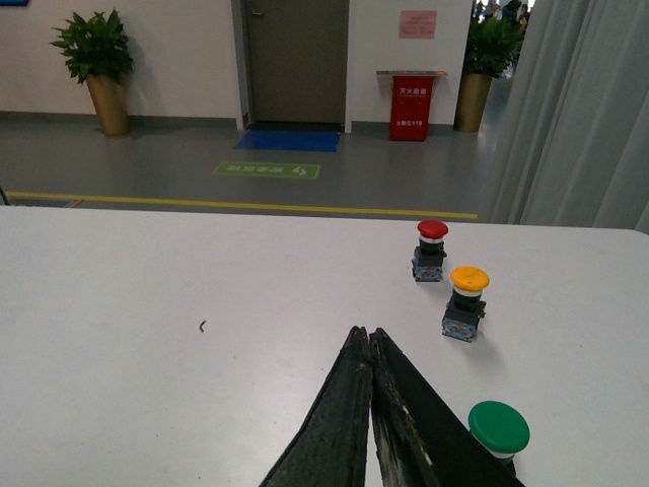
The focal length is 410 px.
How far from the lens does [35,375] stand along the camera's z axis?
1.266 ft

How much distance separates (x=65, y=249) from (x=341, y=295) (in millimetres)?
413

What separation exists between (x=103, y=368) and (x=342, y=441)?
40.6 cm

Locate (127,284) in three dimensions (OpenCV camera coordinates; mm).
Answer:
(-254, 47, 514)

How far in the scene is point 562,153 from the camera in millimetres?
1094

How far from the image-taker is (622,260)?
569 mm

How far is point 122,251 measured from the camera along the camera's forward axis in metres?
0.58

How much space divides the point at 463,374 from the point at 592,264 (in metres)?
0.31

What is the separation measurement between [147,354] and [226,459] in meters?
0.15

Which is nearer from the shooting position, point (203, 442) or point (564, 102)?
point (203, 442)

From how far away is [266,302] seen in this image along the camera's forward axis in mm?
482

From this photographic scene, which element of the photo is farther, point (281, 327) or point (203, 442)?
point (281, 327)

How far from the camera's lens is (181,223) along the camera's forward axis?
65.2 cm

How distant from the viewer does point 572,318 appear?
0.46 meters

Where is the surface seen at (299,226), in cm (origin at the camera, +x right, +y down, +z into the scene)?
(-4.1, -3.3, 64.2)

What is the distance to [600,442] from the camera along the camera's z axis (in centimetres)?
33.0

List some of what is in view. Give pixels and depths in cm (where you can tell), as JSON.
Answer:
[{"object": "red button", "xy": [429, 251], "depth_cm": 49.7}, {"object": "yellow button", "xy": [466, 302], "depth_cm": 40.4}, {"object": "red cabinet", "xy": [409, 100]}, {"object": "green button", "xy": [498, 429], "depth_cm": 25.3}]

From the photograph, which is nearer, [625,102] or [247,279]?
[247,279]
